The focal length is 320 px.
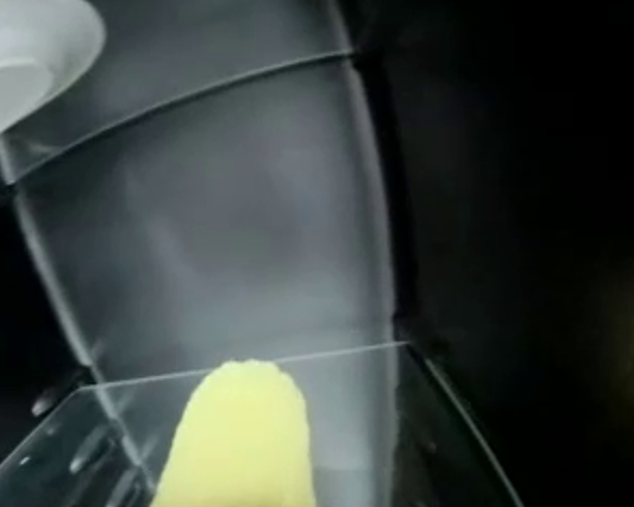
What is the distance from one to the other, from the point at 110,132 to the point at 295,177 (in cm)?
14.6

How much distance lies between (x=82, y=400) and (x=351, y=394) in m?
0.252

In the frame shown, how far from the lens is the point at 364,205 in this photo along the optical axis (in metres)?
0.245

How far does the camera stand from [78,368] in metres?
0.236

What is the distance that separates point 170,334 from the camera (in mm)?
248

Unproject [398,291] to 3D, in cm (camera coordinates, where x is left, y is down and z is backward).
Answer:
(-6.0, 2.6, -24.6)

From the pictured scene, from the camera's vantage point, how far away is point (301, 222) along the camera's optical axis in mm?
244

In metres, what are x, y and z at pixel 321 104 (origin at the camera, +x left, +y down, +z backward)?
(-0.006, -0.104, -0.236)

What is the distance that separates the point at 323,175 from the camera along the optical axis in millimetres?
241

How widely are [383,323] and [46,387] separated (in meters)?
0.289

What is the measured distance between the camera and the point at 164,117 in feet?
0.750

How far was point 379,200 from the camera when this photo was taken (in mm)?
243

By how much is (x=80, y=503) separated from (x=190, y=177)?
298mm

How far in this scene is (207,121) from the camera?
0.231m
